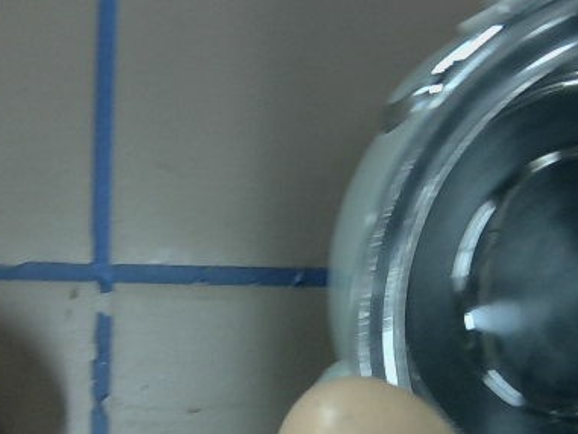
What's the camera depth reading for the surface at 84,191? Answer in centimeters. 37.7 centimeters
What's the camera depth reading for the surface at 310,113? Answer in centimeters. 37.0 centimeters
What's the camera depth reading for the surface at 3,369? Answer in centimeters. 38.1 centimeters
What's the camera depth reading for the surface at 75,62? Answer in centimeters. 37.5 centimeters
